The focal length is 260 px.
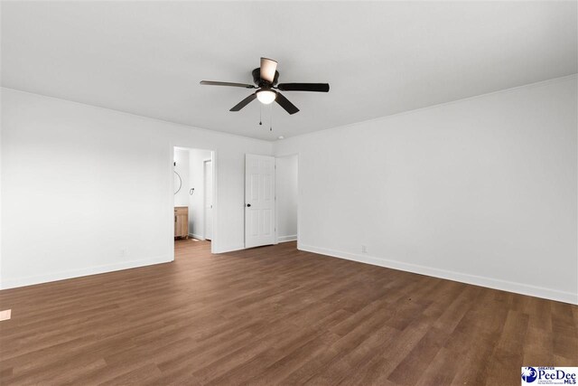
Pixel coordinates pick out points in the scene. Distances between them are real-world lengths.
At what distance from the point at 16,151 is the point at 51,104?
2.63 feet

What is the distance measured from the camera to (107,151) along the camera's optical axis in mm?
4262

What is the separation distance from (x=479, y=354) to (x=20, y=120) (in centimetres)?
587

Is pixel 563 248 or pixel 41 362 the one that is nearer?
pixel 41 362

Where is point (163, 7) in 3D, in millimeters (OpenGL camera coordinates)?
(-940, 1391, -1937)

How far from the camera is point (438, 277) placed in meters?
3.97

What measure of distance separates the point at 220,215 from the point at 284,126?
238cm

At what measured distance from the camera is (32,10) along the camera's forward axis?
1972mm

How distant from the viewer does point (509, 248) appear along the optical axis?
3.41m

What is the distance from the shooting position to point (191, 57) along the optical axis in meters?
2.63

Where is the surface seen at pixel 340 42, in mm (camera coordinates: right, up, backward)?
(474, 1378, -2354)

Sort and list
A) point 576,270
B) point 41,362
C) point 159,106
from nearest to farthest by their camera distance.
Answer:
point 41,362 < point 576,270 < point 159,106

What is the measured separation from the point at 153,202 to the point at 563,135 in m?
6.09

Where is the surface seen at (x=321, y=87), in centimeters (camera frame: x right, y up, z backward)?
(33, 106, -259)

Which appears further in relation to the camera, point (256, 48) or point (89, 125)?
point (89, 125)

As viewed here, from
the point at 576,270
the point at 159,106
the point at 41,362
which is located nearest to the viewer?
the point at 41,362

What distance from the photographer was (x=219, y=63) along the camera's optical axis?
8.98 feet

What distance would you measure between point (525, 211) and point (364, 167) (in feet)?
7.79

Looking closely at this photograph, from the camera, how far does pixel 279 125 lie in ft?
16.7

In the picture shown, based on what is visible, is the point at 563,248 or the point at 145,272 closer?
the point at 563,248

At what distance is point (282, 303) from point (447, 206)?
2871mm

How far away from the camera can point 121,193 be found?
4.41 metres

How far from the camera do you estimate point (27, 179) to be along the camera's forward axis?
359 cm
